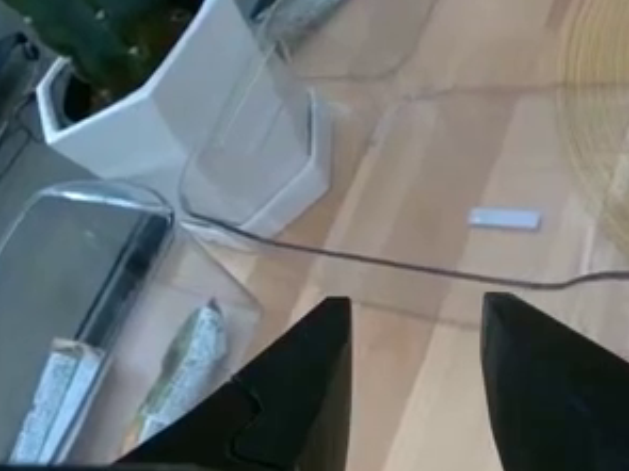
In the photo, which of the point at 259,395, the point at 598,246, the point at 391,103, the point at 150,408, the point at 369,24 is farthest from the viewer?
the point at 369,24

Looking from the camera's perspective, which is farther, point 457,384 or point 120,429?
point 120,429

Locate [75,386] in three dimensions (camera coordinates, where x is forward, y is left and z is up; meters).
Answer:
(0.446, 0.151, -0.096)

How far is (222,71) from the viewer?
0.376 m

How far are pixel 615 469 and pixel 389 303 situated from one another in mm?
319

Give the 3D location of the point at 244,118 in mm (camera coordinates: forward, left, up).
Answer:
(395, 40, 68)

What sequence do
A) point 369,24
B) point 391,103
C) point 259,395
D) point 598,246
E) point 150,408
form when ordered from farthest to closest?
point 369,24 → point 391,103 → point 150,408 → point 598,246 → point 259,395

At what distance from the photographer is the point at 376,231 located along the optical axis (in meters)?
0.412

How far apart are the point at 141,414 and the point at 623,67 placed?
344 mm

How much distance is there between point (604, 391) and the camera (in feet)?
0.235

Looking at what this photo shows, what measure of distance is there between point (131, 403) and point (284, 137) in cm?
19.5

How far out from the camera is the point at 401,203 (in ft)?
1.354

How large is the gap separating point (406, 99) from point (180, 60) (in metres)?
0.165

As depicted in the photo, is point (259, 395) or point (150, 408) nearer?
point (259, 395)

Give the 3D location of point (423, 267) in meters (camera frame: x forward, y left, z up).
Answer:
(0.380, -0.060, -0.017)

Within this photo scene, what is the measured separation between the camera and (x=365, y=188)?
434 mm

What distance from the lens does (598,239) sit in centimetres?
33.2

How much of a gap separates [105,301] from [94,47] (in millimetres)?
191

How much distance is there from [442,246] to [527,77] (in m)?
0.120

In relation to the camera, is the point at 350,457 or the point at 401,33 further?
the point at 401,33

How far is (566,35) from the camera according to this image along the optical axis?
409mm

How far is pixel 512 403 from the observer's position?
0.089m

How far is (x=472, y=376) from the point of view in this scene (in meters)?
0.333
